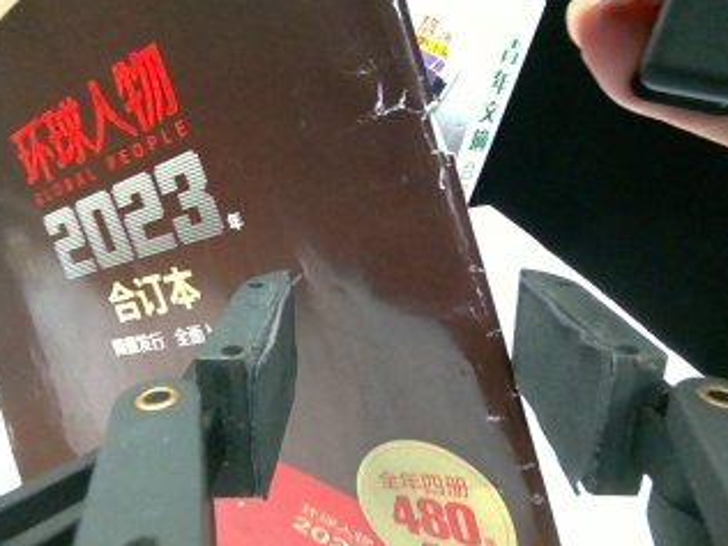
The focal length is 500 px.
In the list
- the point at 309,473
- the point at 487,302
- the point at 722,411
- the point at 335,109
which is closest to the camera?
the point at 722,411

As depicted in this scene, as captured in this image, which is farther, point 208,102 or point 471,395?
point 208,102

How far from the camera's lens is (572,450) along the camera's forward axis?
80 mm

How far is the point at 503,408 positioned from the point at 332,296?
5.4cm

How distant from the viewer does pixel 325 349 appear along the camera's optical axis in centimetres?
13.0

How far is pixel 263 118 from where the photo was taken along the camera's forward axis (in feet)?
0.426

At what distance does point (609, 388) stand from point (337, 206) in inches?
3.00

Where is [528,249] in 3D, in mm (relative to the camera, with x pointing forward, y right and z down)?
(554, 183, -26)

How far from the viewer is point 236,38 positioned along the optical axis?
0.422 feet

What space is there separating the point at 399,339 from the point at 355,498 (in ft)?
0.167

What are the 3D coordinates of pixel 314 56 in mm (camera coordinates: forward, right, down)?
(120, -12, -52)

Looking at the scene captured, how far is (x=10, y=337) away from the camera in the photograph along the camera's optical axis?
0.653 feet

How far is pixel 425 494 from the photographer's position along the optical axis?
130 millimetres

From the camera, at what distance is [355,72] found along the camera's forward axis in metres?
0.116

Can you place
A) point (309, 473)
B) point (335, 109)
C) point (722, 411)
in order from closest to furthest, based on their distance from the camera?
point (722, 411) → point (335, 109) → point (309, 473)

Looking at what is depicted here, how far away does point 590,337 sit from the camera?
0.076 meters

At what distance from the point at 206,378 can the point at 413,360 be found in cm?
6.4

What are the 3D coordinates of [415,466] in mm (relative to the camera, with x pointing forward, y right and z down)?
(131, 14, 51)

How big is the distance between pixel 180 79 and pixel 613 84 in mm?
110

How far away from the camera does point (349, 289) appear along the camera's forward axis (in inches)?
5.09

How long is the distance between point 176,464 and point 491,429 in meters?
0.067

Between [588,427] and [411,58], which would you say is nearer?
[588,427]

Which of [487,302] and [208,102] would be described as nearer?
[487,302]
